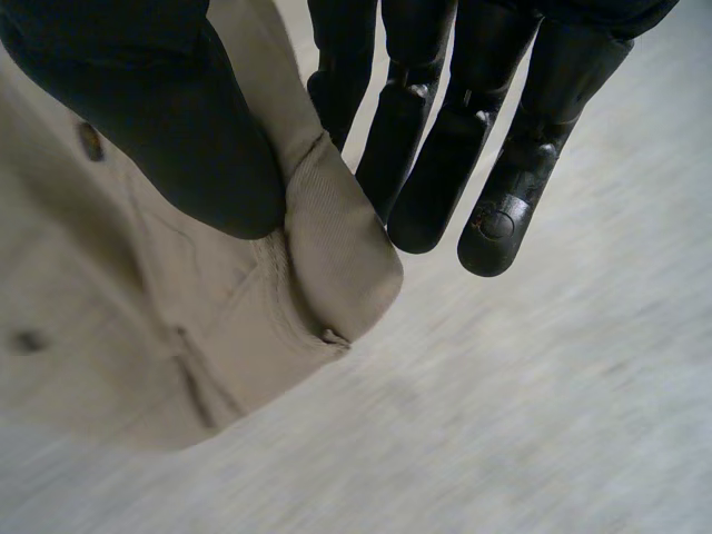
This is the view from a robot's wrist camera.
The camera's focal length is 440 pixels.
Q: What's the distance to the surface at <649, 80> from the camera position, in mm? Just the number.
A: 808
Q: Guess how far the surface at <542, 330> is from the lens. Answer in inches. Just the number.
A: 24.4
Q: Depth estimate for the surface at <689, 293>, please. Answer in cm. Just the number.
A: 67.8
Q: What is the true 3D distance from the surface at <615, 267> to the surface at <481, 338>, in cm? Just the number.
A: 26.0
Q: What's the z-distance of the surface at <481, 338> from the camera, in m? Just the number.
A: 0.601
